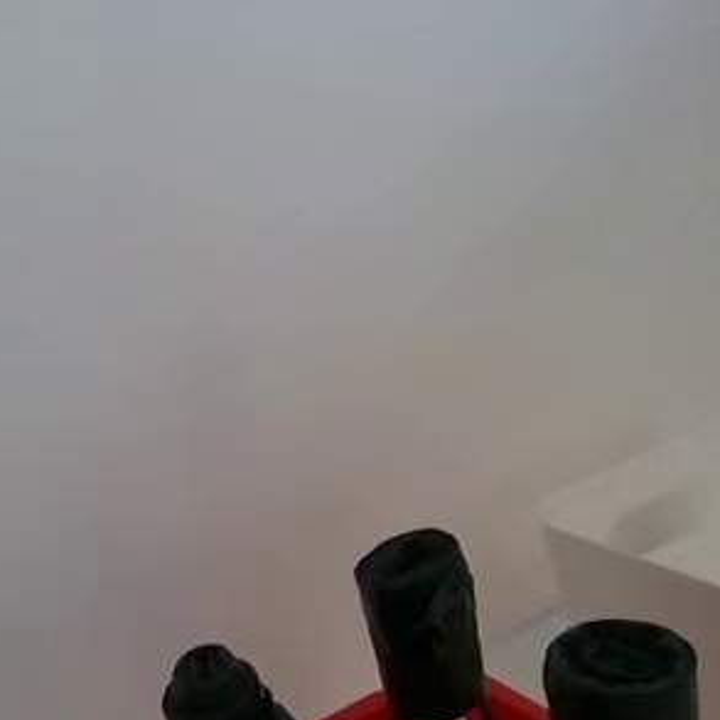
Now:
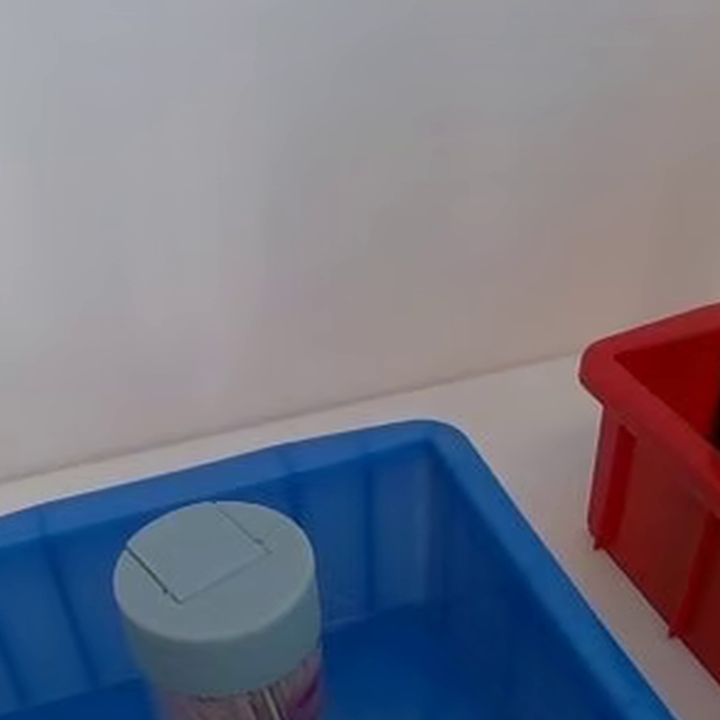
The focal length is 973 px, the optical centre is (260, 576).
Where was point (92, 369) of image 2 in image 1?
out of view
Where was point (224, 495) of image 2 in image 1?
out of view
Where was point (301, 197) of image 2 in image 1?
out of view
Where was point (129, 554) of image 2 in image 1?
out of view
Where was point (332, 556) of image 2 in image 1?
out of view
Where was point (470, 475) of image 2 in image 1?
out of view
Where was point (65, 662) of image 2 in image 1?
out of view
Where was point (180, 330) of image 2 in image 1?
out of view
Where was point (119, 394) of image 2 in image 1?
out of view
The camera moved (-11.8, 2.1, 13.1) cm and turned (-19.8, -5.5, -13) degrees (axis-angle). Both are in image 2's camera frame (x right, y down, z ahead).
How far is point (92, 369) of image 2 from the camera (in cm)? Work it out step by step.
Match in image 1: out of view, so can't triangulate
Depth by eye ≈ 37.9 cm
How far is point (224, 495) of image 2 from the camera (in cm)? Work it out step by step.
Match in image 1: out of view, so can't triangulate
Depth by eye ≈ 27.6 cm
